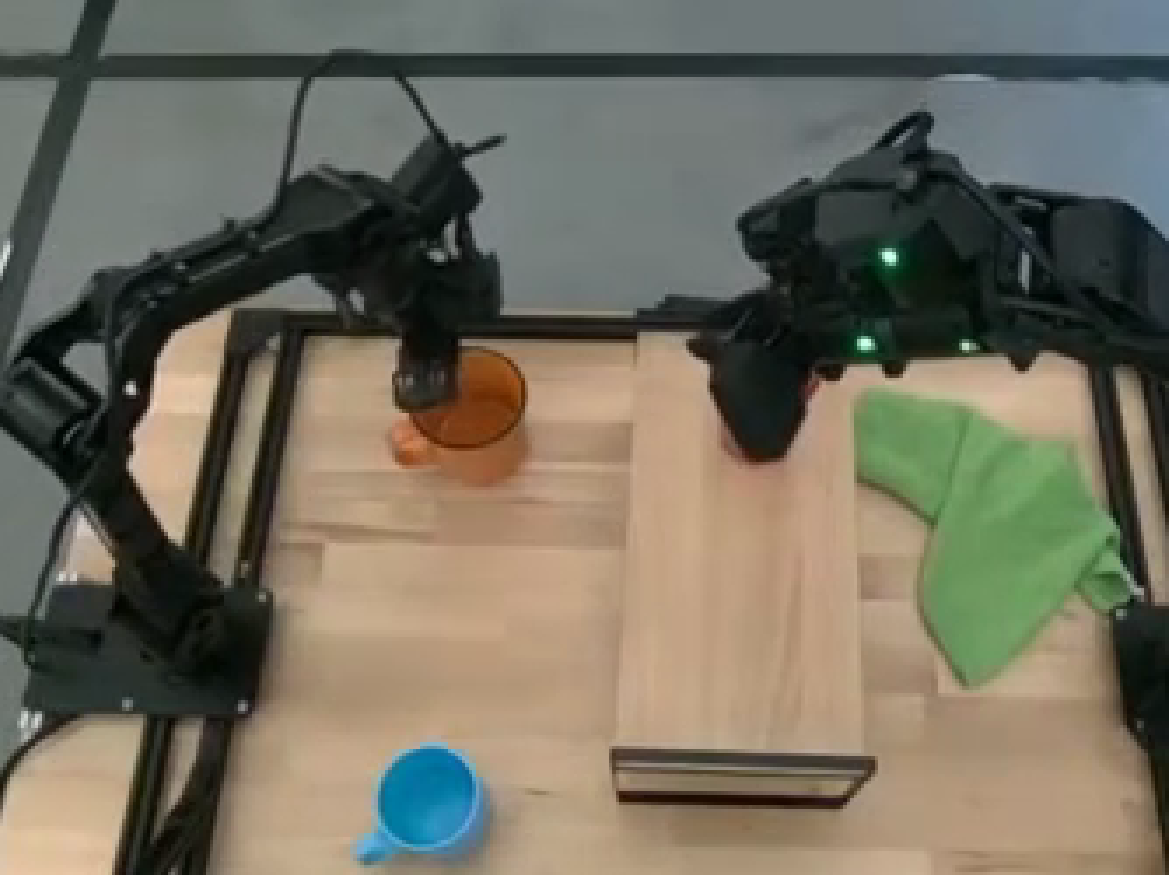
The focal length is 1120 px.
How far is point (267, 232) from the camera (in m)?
0.788
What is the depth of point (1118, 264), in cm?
54.2
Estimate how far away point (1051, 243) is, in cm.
56.2
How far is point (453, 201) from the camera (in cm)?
91.3
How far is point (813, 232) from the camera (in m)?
0.616
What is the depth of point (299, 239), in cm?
79.4
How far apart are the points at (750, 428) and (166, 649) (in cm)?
60.5
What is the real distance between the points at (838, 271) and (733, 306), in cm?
11.1
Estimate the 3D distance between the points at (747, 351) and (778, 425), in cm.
4.5
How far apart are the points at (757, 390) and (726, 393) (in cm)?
1.7
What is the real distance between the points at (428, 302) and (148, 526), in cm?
28.8
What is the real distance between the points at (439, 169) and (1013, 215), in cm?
50.9
